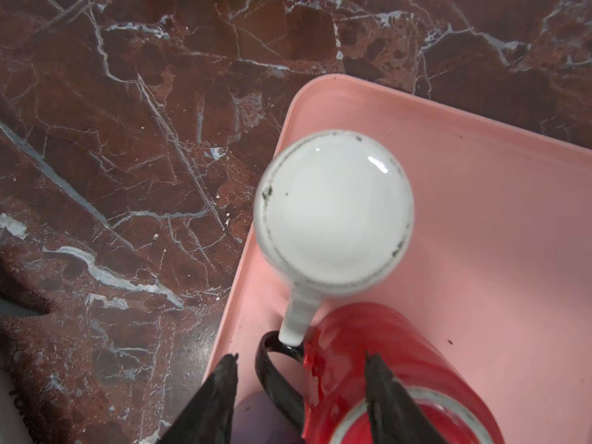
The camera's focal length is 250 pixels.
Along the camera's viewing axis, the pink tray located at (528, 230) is 0.179m out.
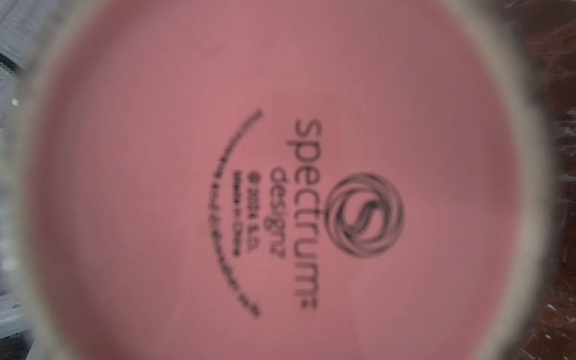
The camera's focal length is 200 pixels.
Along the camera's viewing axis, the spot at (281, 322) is 0.044m out.
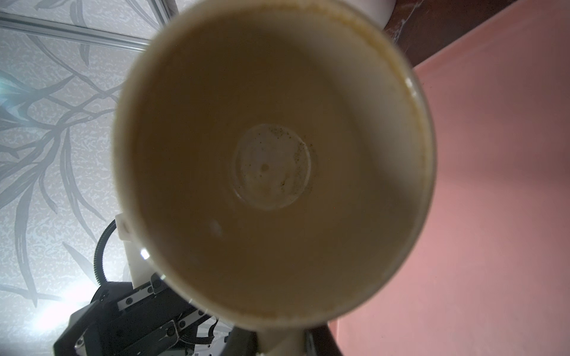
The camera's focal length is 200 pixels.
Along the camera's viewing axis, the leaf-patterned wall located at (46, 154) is 0.648m out.
